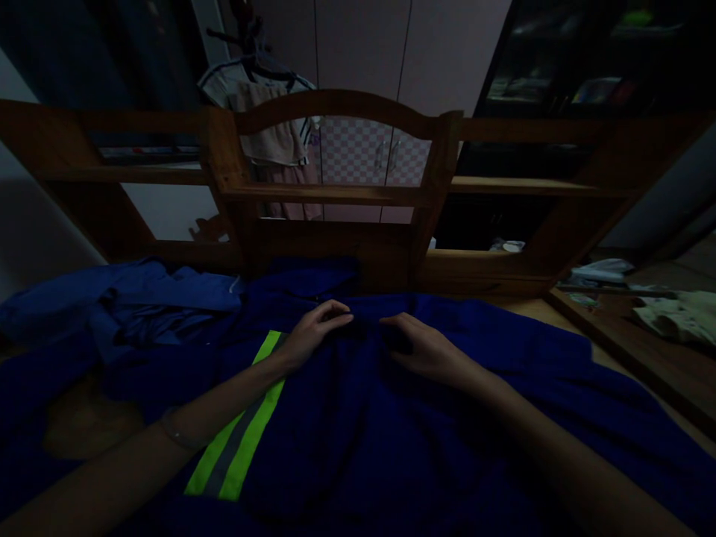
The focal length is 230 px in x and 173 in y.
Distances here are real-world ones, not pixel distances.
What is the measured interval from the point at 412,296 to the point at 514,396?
0.218 metres

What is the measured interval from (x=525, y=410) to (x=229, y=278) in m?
0.489

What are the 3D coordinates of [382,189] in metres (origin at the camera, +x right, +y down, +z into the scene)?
(0.044, -0.189, 0.423)

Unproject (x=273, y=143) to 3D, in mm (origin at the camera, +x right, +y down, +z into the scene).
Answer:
(-394, -765, 1062)

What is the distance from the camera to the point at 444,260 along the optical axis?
0.497 meters

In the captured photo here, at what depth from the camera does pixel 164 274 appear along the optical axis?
382mm

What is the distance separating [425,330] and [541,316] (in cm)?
32.4

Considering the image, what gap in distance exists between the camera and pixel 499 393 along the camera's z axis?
0.253m

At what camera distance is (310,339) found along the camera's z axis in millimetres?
285

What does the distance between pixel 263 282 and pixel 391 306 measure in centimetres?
23.8

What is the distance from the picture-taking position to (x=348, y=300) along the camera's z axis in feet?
1.331

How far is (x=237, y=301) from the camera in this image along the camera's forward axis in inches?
16.10

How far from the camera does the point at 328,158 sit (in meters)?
1.414

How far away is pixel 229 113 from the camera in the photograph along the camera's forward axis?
1.243 feet

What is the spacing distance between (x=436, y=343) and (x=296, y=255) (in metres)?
0.412

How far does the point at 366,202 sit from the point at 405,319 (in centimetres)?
24.7

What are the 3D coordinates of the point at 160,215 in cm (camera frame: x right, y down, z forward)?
(-83.8, -29.7, 95.0)

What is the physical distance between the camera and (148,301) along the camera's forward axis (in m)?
0.346
